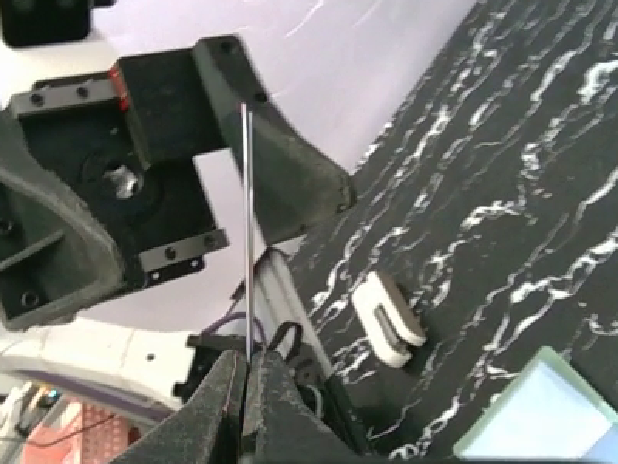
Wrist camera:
* **depth at the point at (485, 266):** 57.1 cm
* **depth at the point at (325, 342):** 71.3 cm
* **depth at the point at (393, 430):** 56.6 cm
* **depth at the point at (456, 47):** 77.5 cm
* **depth at the point at (3, 249):** 25.1 cm
* **depth at the point at (79, 33):** 30.6 cm
* **straight-line distance the point at (3, 249) to the point at (325, 342):** 49.4 cm
* **the point at (387, 438) depth from viewpoint:** 56.8 cm
